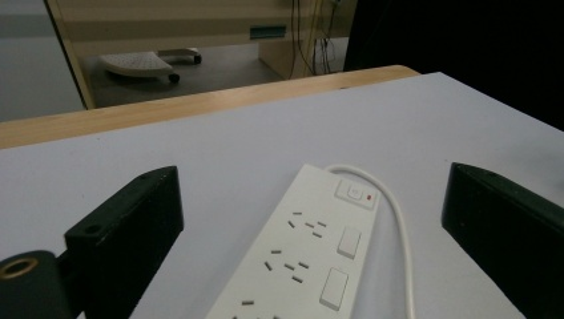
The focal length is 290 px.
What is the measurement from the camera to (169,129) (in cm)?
36.9

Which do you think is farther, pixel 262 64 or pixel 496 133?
pixel 262 64

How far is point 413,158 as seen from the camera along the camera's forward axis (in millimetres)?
380

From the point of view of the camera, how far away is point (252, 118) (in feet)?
1.35

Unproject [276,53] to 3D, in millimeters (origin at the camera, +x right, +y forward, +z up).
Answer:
(-42, 1893, 696)

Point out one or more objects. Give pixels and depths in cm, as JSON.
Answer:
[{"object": "strip", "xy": [299, 259], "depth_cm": 22.0}]

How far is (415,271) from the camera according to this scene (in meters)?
0.25

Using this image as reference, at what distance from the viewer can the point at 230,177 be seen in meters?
0.32

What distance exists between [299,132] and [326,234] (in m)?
0.19

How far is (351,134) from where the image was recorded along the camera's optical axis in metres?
0.41

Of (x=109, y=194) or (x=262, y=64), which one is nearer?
(x=109, y=194)

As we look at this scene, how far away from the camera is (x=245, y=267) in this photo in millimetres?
211

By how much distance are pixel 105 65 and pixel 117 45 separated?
538 millimetres

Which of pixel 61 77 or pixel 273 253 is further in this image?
pixel 61 77

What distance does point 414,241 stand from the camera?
27.9 centimetres

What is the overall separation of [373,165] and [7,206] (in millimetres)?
375

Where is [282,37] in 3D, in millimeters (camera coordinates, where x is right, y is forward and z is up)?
(2, 1560, 661)

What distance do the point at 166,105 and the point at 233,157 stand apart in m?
0.18
